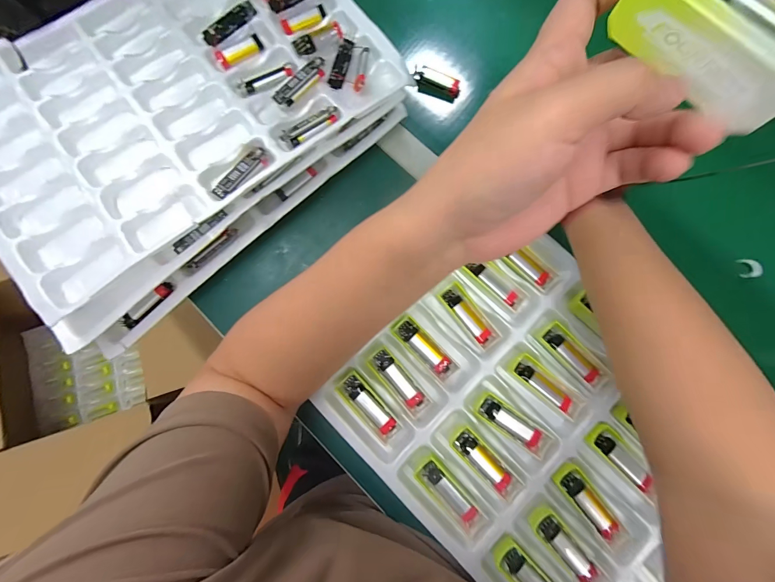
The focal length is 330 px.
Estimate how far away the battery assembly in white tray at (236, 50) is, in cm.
38.0
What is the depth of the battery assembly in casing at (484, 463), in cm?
33.9
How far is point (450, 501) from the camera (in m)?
0.324
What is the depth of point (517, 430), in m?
0.335
